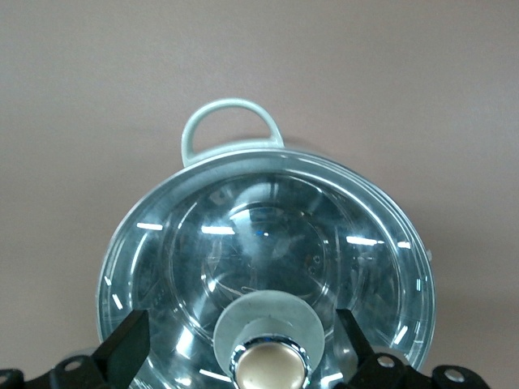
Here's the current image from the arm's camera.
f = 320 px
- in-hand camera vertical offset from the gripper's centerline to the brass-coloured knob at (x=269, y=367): Down: 1.1in
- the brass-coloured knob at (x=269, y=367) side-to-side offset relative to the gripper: Right: 0.6in
